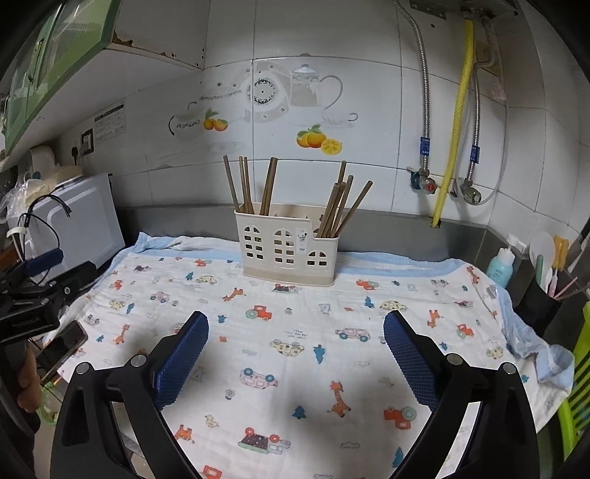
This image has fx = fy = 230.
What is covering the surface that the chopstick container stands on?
It is covered by a white cloth printed with vehicles, giraffes and trees.
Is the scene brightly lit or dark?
Bright
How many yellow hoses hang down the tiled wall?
One
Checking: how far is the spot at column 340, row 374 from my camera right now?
approximately 27.6 centimeters
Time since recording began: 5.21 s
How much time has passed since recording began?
5.21 seconds have passed since recording began.
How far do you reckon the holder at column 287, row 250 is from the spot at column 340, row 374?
approximately 23.7 centimeters
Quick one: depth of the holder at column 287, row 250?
approximately 42.1 centimeters
